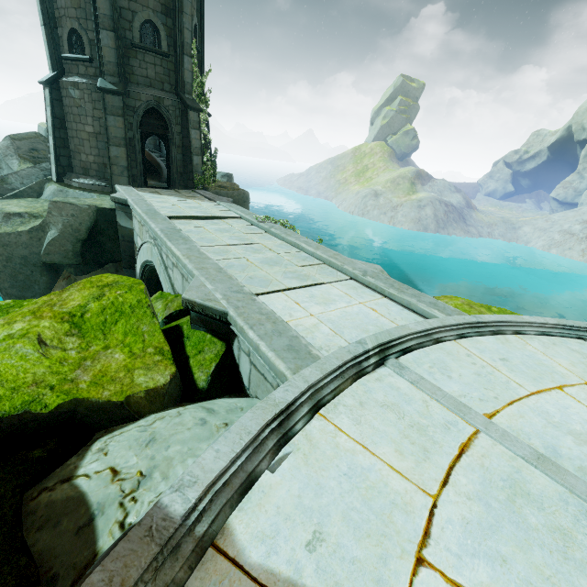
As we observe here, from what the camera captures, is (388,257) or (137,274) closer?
(137,274)

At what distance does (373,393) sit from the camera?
3.56 meters

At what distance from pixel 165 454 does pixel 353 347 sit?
257 centimetres

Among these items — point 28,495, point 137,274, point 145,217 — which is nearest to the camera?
point 28,495

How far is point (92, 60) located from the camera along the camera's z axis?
40.6 feet

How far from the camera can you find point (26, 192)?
14.3 metres

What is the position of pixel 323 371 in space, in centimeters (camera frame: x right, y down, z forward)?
(36, 93, 354)

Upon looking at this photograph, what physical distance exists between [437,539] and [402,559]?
346mm

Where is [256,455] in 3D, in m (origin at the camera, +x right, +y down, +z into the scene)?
(-0.33, 1.42, 2.57)

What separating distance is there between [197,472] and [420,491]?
190cm

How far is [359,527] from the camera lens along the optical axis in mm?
2232

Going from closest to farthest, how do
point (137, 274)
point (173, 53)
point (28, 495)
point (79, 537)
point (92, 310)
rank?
point (79, 537), point (28, 495), point (92, 310), point (137, 274), point (173, 53)

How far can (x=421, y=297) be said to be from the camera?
6129 mm

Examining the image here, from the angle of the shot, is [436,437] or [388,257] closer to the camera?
[436,437]

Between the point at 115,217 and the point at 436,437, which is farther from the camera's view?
the point at 115,217

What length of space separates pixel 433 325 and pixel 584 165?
67489 mm

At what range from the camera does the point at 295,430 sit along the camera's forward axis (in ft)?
9.50

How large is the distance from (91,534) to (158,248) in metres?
7.23

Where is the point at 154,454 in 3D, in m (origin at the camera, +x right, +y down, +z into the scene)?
(-1.46, 1.69, 3.09)

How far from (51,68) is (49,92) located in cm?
102

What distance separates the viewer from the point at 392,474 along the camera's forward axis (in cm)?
265

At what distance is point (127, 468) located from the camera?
2.93 meters

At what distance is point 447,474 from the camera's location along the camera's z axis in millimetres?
2727
